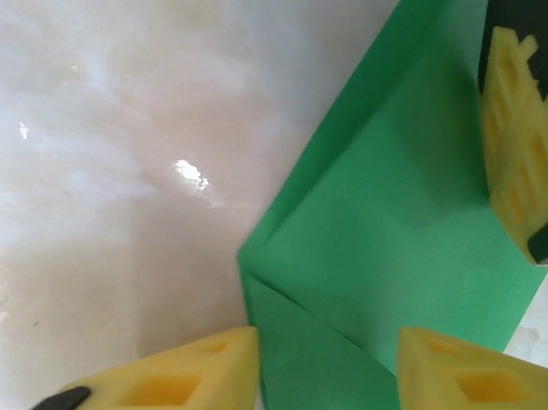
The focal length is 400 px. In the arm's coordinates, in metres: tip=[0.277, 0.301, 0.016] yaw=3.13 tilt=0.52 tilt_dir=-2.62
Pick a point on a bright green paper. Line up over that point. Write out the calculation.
Bright green paper: at (380, 238)
Going straight down, the gripper lands at: (313, 328)
Error right in the image ≈ 0.020 m
Error up in the image ≈ 0.021 m
Image right, in the arm's axes = (cos(yaw), sin(yaw)) = (cos(3.13), sin(3.13)) = (-1.000, 0.012)
Image up, in the arm's axes = (-sin(yaw), cos(yaw)) = (-0.012, -1.000)
Move = error right × image right + error up × image up = 0.020 × (-1.000, 0.012) + 0.021 × (-0.012, -1.000) = (-0.020, -0.021) m
Target = tip + move = (0.277, 0.301) + (-0.020, -0.021) = (0.257, 0.280) m
Length of the move = √((-0.020)² + (-0.021)²) = 0.029 m
Lined up before moving (within 0.02 m)? 0.029 ≥ 0.02, so no
